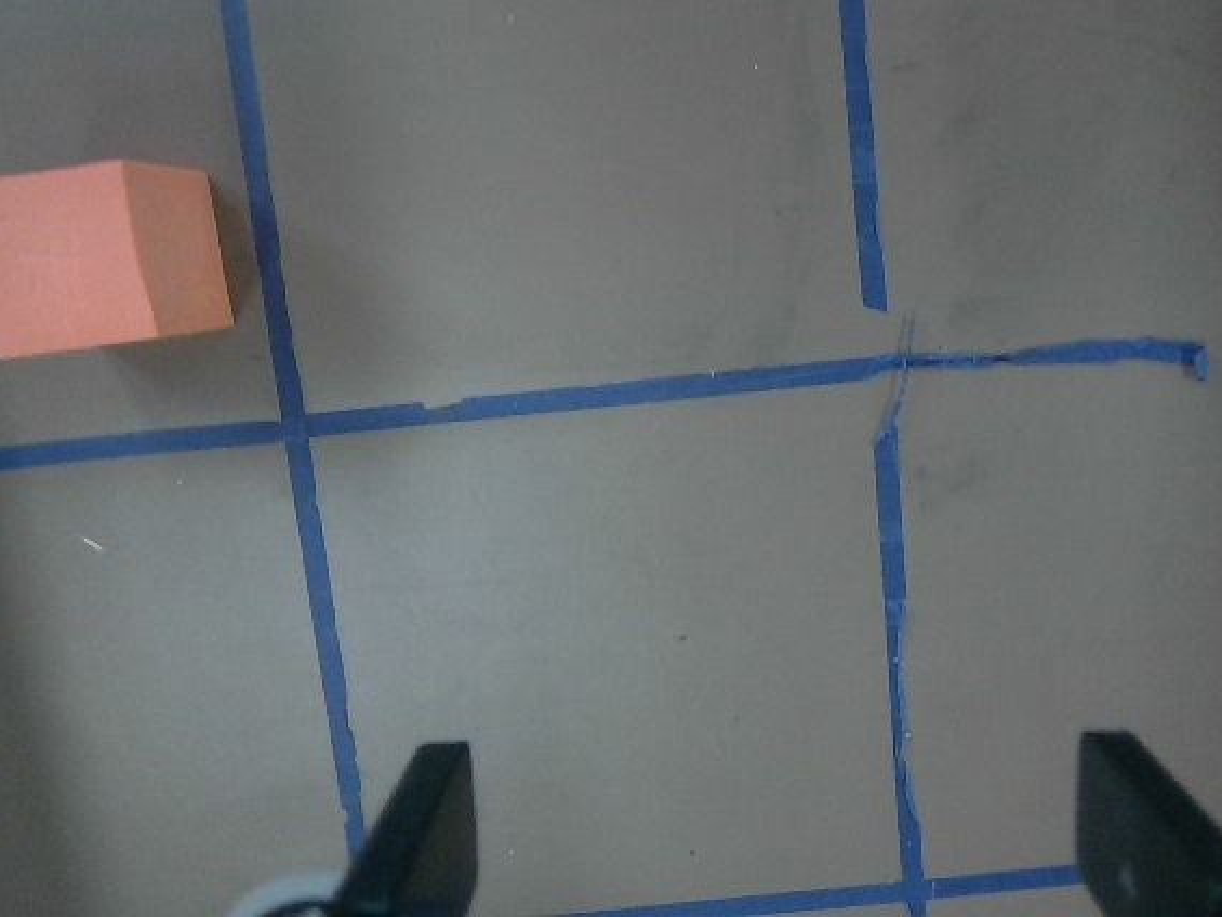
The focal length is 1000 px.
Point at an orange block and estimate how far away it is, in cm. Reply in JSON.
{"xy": [111, 258], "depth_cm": 34.7}
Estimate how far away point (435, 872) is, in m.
0.125
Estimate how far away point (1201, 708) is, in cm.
43.9
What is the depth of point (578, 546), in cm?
42.6
